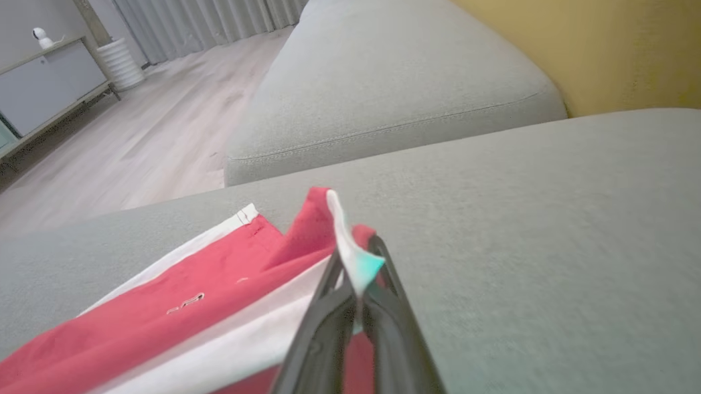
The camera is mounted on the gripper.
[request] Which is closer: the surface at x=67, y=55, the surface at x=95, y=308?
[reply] The surface at x=95, y=308
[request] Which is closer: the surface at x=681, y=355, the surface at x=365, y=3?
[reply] The surface at x=681, y=355
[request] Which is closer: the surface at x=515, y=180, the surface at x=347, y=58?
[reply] The surface at x=515, y=180
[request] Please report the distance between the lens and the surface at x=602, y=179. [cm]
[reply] Approx. 24.7 centimetres
